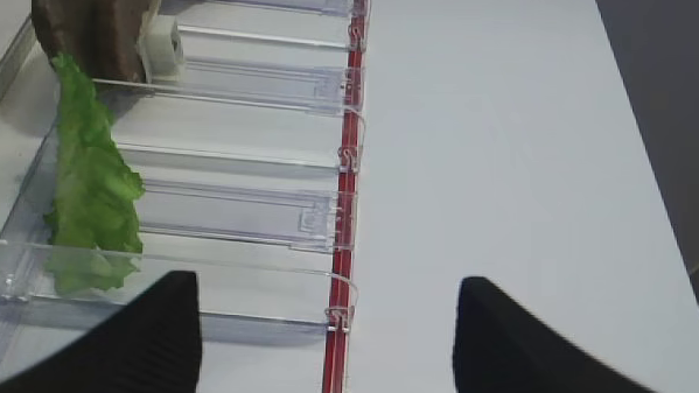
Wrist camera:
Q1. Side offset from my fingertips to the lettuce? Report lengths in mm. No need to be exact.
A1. left by 111

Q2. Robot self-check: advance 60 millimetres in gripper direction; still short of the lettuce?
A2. yes

